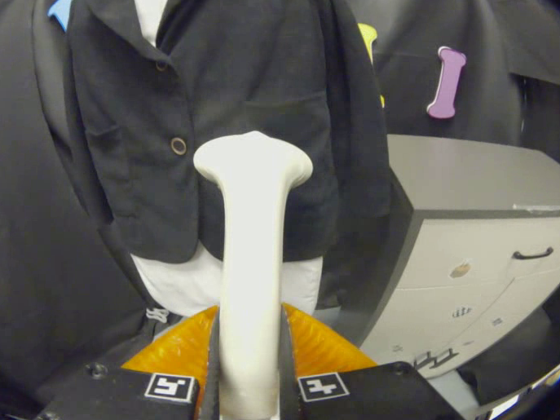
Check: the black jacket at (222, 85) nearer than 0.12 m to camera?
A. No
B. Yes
A. No
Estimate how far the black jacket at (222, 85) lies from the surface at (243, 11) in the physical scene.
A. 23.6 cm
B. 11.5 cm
B. 11.5 cm
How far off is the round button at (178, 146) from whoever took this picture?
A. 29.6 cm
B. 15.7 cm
A. 29.6 cm
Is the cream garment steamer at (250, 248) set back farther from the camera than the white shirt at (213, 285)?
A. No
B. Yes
A. No
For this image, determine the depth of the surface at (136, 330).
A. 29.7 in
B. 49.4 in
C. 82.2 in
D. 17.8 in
B. 49.4 in
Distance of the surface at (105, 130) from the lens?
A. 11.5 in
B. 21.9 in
A. 11.5 in
